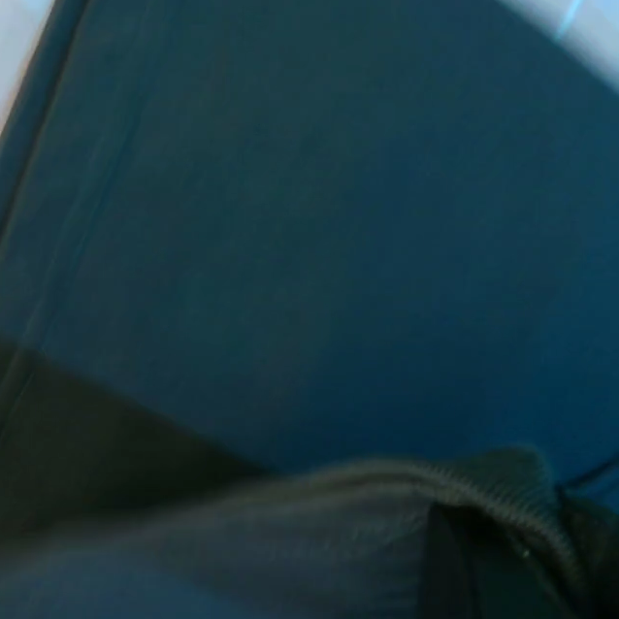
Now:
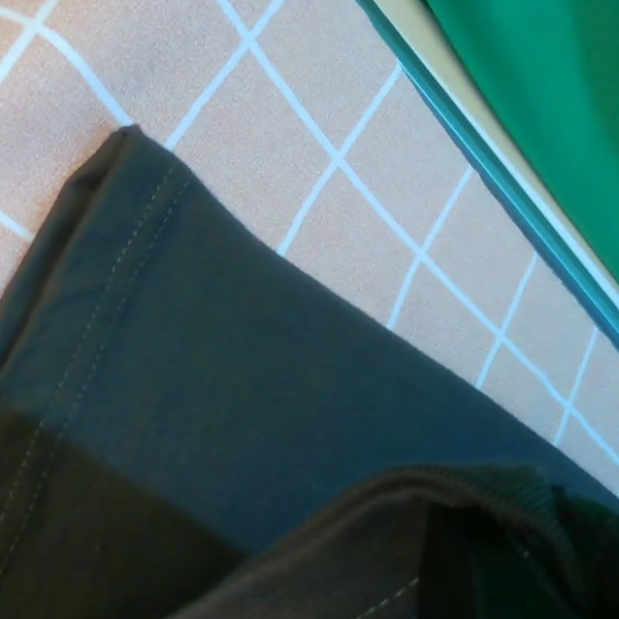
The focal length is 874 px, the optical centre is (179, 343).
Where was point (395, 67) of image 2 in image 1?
out of view
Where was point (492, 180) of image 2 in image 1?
out of view
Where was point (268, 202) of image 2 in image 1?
out of view
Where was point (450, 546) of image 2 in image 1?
on the gripper
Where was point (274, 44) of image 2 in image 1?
out of view
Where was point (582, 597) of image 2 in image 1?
on the gripper
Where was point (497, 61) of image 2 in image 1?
out of view
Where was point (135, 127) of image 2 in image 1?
out of view
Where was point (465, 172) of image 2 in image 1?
out of view
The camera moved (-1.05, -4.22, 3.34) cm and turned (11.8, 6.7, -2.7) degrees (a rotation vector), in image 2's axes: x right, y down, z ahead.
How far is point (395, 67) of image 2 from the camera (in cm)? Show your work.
Same point in image 1: out of view, so can't triangulate
Depth ≈ 27.5 cm
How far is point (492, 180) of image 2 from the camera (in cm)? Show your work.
Same point in image 1: out of view, so can't triangulate
Depth ≈ 29.9 cm
